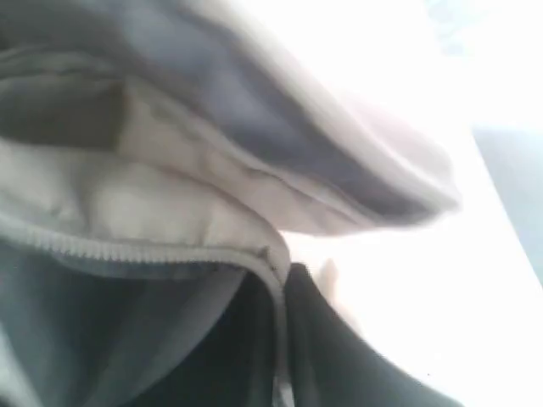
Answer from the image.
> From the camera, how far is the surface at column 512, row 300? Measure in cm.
46.6 centimetres.
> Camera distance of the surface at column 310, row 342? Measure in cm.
7.8 centimetres.
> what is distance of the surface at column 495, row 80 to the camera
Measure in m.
0.528 metres.
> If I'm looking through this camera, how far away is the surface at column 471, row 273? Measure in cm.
44.3 centimetres.
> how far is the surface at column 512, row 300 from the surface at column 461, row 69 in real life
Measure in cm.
29.4 centimetres.
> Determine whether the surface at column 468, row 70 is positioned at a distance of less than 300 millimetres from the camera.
No.
